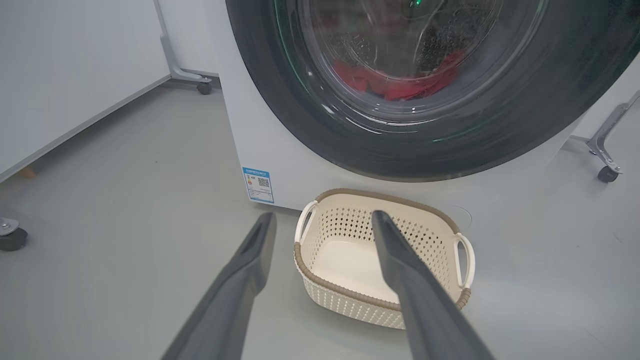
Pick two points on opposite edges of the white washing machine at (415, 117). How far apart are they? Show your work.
Physical size ≈ 55.5 cm
Edges: (229, 117), (578, 117)
Size in pixels = 578 - 229 = 349 px
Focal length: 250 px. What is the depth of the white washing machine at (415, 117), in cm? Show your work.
Depth = focal length · physical size / size in pixels = 250 · 55.5 / 349 = 39.8 cm
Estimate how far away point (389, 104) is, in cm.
41.2
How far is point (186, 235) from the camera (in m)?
0.55
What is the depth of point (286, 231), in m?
0.58
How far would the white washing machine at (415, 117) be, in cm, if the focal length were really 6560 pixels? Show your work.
Depth = focal length · physical size / size in pixels = 6560 · 55.5 / 349 = 1043.2 cm
